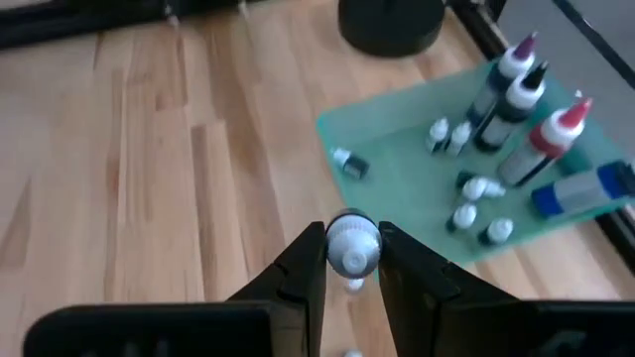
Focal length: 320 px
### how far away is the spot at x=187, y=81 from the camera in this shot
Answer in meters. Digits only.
0.444

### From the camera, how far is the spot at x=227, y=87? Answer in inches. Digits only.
17.2

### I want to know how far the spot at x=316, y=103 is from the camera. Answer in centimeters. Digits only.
41.8

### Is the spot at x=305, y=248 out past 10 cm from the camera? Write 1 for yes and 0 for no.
0

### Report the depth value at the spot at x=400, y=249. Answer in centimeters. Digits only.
8.2

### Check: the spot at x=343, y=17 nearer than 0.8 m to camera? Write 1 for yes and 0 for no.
1

